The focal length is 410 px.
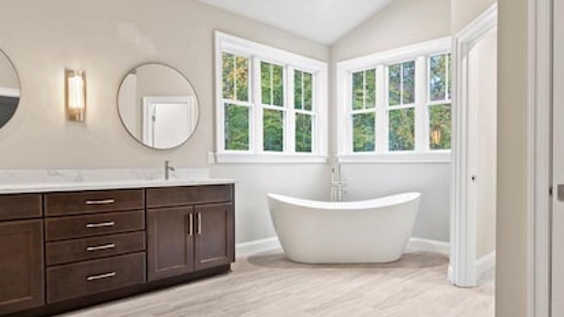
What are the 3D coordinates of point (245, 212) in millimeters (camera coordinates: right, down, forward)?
(-429, 643, 4863)

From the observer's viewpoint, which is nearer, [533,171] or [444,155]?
[533,171]

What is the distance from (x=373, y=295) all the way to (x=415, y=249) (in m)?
1.89

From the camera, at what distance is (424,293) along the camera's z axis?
11.0 ft

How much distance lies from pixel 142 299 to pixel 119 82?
1976 mm

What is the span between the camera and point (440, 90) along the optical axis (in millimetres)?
4933

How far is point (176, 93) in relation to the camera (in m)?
4.28

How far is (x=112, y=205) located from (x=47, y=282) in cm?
68

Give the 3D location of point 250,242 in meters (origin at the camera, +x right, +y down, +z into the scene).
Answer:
(-0.37, 1.01, 4.88)

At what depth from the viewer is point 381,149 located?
545 centimetres

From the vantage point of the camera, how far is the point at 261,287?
3.58 meters

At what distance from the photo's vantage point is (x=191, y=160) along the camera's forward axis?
4.41 meters

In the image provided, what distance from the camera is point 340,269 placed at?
4.12 m

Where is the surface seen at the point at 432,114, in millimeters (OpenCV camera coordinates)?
(1889, -555, 5021)

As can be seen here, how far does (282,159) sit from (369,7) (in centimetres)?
228

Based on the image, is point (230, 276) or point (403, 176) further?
point (403, 176)

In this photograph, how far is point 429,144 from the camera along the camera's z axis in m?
5.02

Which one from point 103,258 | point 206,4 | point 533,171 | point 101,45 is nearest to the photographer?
point 533,171

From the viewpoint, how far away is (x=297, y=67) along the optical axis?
5564mm

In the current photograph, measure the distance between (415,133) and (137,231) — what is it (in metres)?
3.47

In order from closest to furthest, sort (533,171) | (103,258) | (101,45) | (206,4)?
1. (533,171)
2. (103,258)
3. (101,45)
4. (206,4)

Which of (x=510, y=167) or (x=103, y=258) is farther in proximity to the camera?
(x=103, y=258)

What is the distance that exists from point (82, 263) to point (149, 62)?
2.01m
